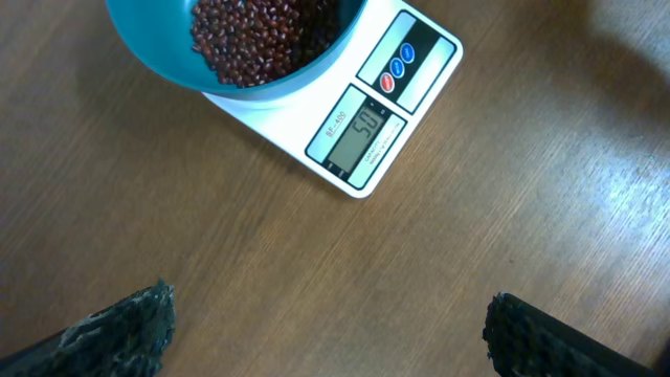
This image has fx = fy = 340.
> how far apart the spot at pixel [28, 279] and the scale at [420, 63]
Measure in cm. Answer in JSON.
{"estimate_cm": 39.3}
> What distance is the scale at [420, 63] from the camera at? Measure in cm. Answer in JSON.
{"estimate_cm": 27.2}
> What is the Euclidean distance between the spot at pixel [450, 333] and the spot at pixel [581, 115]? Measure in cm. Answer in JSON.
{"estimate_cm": 20.7}
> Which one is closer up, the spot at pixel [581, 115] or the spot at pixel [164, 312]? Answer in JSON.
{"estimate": "spot at pixel [164, 312]"}
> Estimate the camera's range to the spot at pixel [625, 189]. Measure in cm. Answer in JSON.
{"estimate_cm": 26.8}
